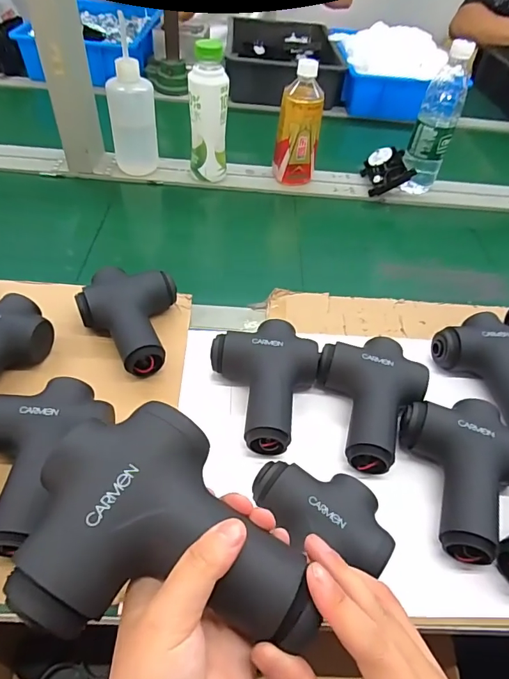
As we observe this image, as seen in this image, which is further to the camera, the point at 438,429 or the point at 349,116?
the point at 349,116

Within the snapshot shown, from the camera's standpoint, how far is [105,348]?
0.49 metres

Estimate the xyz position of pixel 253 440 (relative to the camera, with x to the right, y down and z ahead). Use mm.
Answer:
(-1, 91, 387)

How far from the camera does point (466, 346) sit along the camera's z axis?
0.46 m

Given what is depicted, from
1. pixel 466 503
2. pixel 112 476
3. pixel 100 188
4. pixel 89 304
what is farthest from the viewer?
pixel 100 188

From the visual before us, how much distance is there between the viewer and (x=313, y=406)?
1.504 ft

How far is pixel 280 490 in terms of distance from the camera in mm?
340

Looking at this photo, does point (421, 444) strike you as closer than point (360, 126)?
Yes

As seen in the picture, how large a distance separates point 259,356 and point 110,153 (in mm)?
554

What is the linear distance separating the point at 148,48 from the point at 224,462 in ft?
3.47

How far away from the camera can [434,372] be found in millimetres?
502

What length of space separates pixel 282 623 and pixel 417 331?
0.41 m

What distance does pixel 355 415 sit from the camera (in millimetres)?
412

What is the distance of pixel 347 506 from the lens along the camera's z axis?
12.99 inches

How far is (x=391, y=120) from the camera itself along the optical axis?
1014mm

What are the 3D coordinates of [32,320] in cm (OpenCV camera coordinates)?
(-22.6, -1.9, 43.9)

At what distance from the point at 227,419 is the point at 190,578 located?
253mm

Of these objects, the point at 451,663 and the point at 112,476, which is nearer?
the point at 112,476

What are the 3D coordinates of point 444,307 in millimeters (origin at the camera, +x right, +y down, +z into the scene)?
(251, -42, 569)

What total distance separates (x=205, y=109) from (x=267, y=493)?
0.57 meters

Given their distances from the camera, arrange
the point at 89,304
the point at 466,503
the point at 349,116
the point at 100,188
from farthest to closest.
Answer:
the point at 349,116 > the point at 100,188 > the point at 89,304 > the point at 466,503

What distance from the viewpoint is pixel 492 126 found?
1.10 metres

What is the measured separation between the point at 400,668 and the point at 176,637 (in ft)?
0.30
